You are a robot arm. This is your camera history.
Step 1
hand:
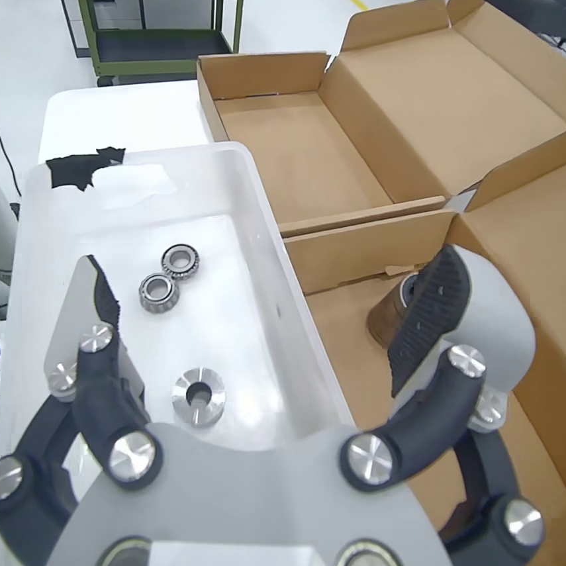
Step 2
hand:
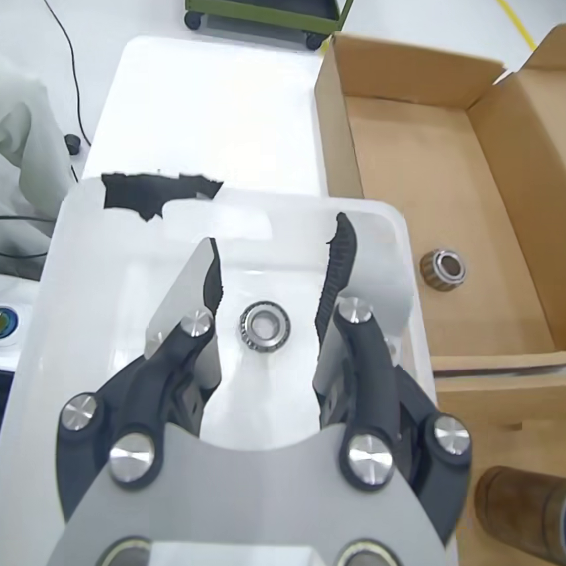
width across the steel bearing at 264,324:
3.9cm
